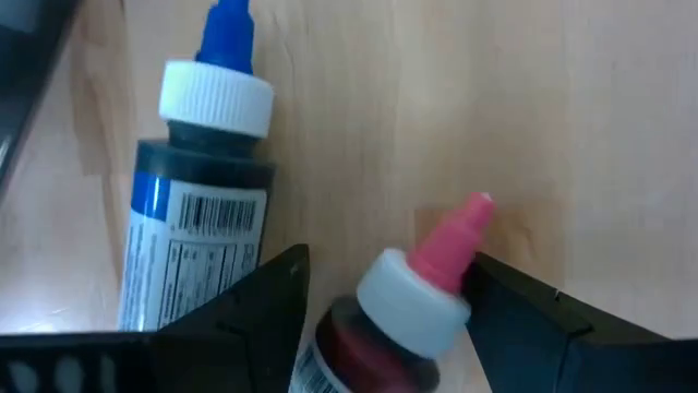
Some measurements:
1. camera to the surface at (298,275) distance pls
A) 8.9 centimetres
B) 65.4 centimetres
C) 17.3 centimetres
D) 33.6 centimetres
A
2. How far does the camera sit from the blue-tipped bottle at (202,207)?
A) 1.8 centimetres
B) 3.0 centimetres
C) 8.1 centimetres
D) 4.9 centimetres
C
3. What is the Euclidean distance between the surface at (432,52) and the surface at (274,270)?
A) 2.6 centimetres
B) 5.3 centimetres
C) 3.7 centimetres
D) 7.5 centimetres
D
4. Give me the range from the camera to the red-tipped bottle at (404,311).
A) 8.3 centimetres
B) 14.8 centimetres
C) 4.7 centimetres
A
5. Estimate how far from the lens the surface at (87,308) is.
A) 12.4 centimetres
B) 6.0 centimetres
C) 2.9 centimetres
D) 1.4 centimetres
A
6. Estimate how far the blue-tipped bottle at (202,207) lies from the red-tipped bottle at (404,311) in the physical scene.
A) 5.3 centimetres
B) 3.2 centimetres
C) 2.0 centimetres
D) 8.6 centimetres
A
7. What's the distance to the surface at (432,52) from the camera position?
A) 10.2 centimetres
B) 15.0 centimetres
A
